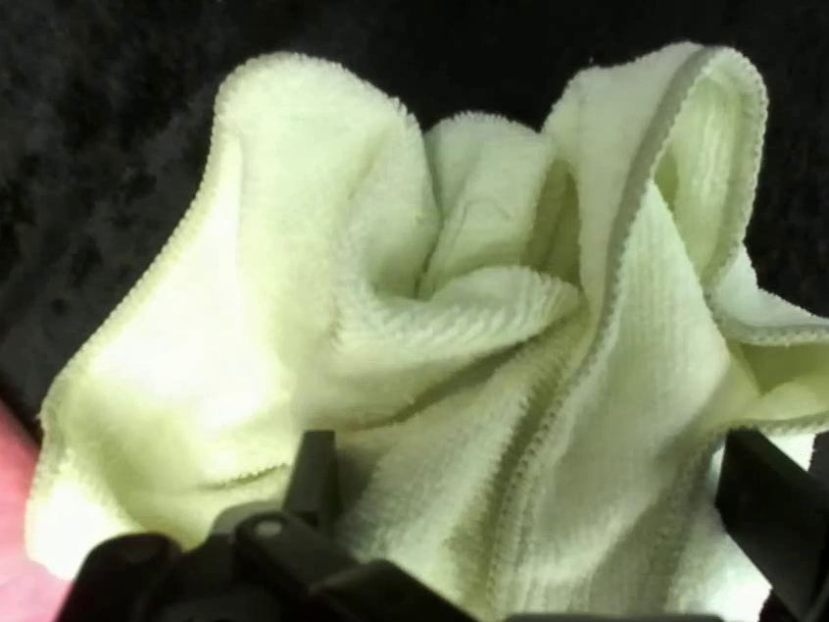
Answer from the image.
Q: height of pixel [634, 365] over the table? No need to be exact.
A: Its height is 0.06 metres.
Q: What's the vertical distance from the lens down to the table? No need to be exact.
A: The camera is at 0.20 metres.
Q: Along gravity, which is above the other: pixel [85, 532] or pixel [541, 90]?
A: Pixel [85, 532] is higher.
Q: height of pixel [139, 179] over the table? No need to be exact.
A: It's 0.00 metres up.
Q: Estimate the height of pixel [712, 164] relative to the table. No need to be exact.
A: It's 0.05 metres up.
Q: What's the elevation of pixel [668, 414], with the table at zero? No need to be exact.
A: Its height is 0.07 metres.
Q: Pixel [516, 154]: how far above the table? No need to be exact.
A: It's 0.03 metres up.
